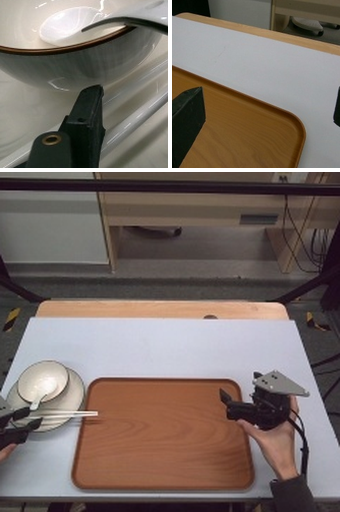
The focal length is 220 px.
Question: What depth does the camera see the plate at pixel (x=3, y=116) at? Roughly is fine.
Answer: 15 centimetres.

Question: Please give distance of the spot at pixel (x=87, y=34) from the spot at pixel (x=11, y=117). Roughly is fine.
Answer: 8 centimetres.

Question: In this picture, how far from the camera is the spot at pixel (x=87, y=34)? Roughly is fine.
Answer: 12 centimetres.

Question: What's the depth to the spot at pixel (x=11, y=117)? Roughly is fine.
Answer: 15 centimetres.

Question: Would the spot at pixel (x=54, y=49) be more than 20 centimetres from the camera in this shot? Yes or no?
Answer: No.

